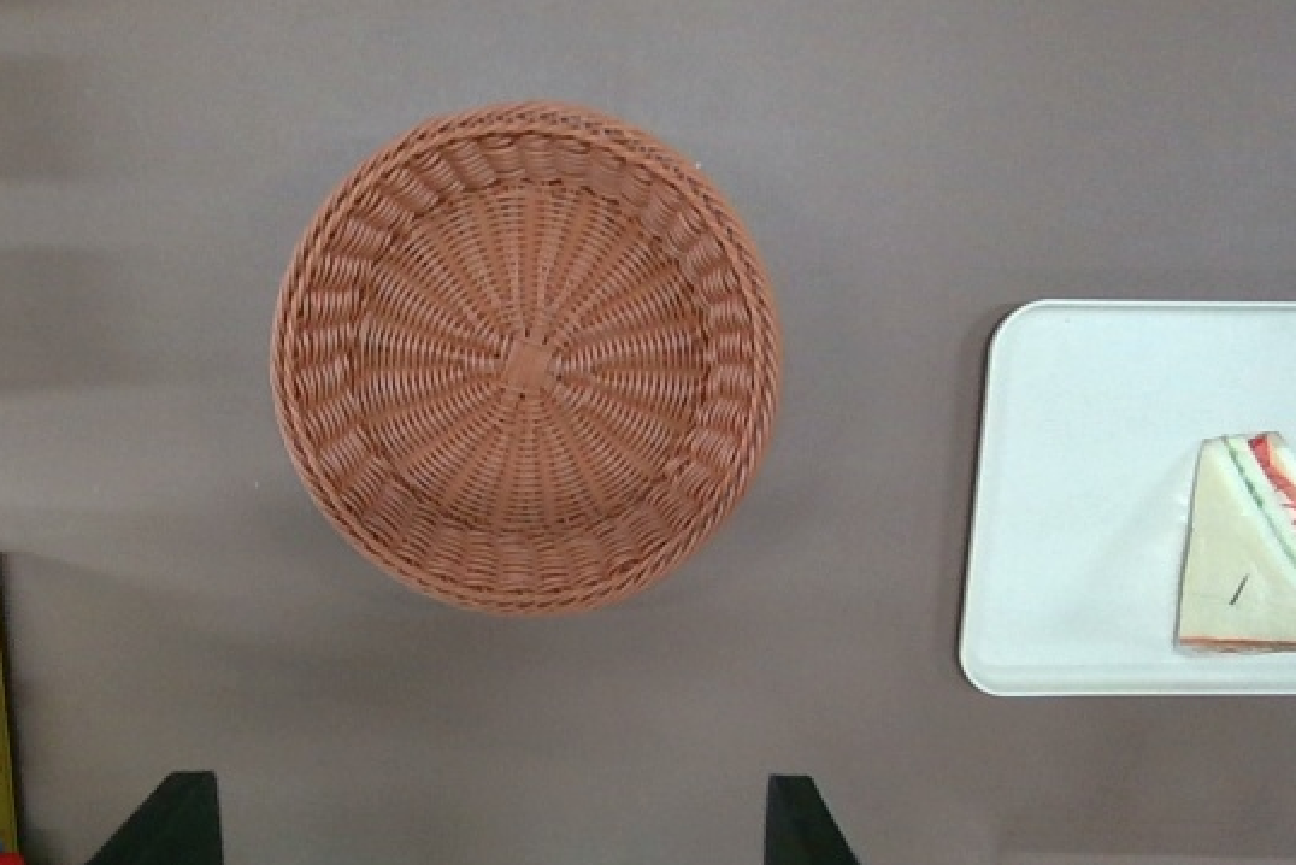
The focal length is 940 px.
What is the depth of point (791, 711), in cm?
64.7
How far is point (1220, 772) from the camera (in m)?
0.662
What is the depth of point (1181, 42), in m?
0.557
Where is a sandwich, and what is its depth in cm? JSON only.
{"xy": [1239, 586], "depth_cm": 58.0}
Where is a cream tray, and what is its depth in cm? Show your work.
Location: (1094, 504)
Edges: (1146, 302), (1146, 692)
Apparent size = 692 - 302 = 390 px
Actual size ≈ 26.8 cm
Depth = focal length · actual size / apparent size = 940 · 26.8 / 390 = 64.6 cm
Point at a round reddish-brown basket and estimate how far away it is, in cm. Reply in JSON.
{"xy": [521, 360], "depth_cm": 57.7}
